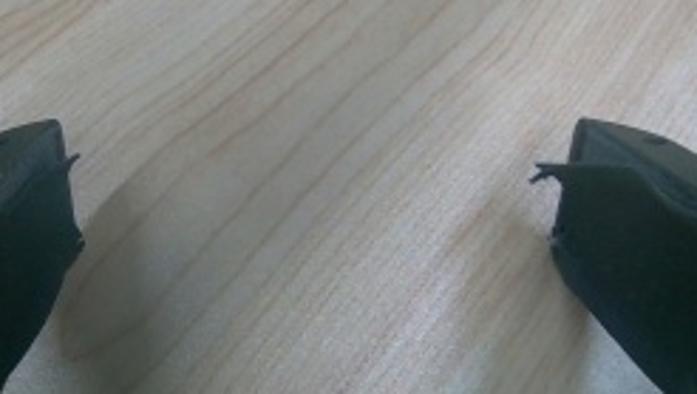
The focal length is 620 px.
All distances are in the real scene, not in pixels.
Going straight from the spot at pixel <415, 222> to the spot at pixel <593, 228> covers 0.028 m.
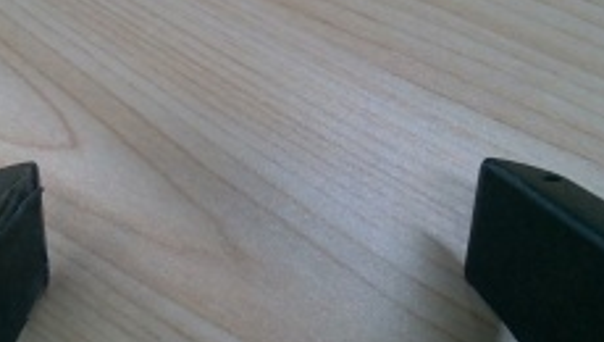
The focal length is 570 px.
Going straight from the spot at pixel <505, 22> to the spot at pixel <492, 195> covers 0.069 m.
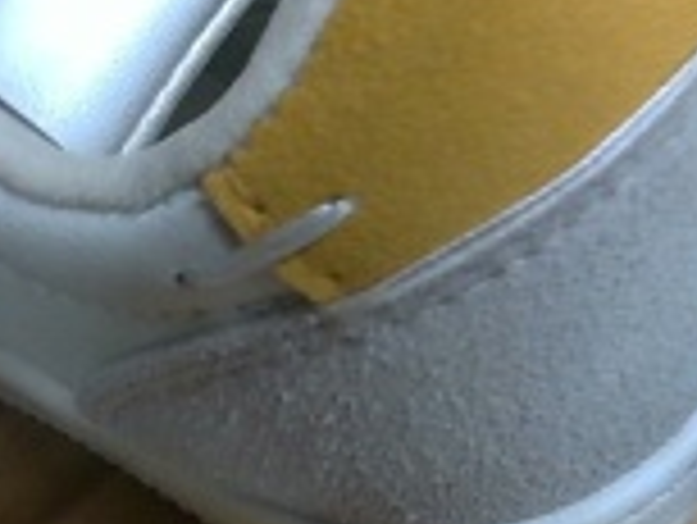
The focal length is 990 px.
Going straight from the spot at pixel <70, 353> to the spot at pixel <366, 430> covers 0.029 m.
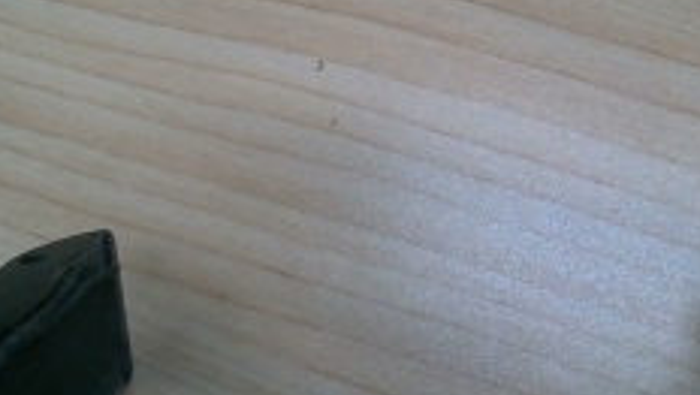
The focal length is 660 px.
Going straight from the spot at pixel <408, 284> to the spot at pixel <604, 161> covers 0.042 m.
